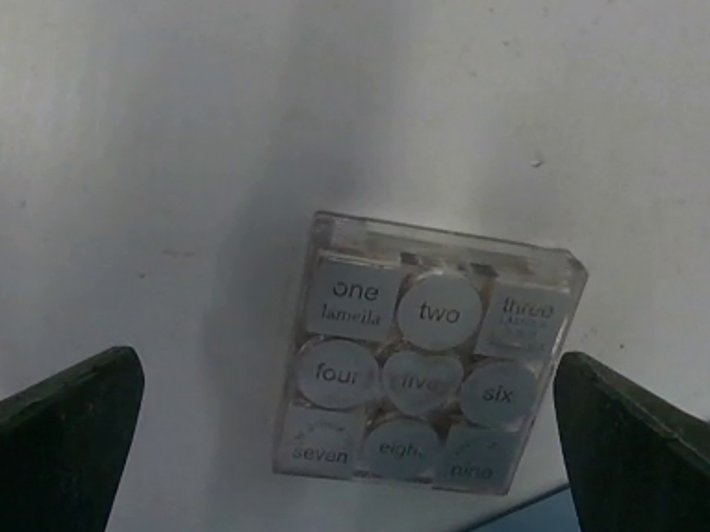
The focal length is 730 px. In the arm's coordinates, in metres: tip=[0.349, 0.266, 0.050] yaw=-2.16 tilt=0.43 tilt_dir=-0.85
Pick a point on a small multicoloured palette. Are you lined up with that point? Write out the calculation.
Small multicoloured palette: pixel (427, 330)
Going straight down, the gripper lands at: (336, 311)
Offset right in the picture ≈ 0.022 m
Offset up in the picture ≈ -0.006 m
Picture right, in the arm's axes = (cos(yaw), sin(yaw)) = (cos(-2.16), sin(-2.16)) = (-0.556, -0.831)
Picture up, in the arm's axes = (-sin(yaw), cos(yaw)) = (0.831, -0.556)
Move = offset right × picture right + offset up × picture up = 0.022 × (-0.556, -0.831) + (-0.006) × (0.831, -0.556) = (-0.017, -0.015) m
Goal = tip + move = (0.349, 0.266) + (-0.017, -0.015) = (0.332, 0.251) m
Distance to move = √((-0.017)² + (-0.015)²) = 0.023 m
Lined up (within 0.02 m)? 0.023 ≥ 0.02, so no
